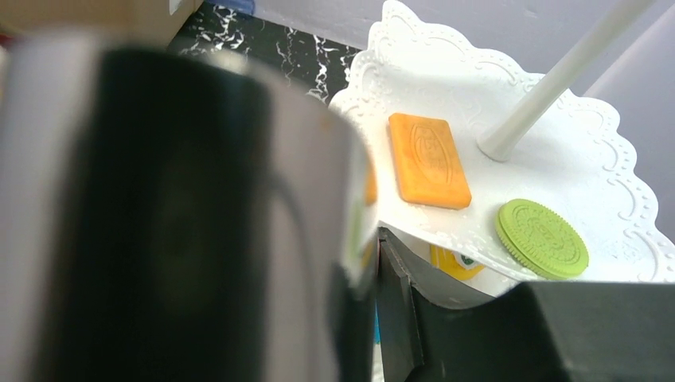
Input: Say the depth of pixel <379, 166>. Reply in plain English.
Output: 17.7cm from the camera.
Input: Say the depth of pixel <382, 133>. Reply in plain English.
Output: 19.0cm from the camera.
Input: Say the depth of pixel <555, 109>. Reply in plain English.
Output: 26.1cm from the camera.
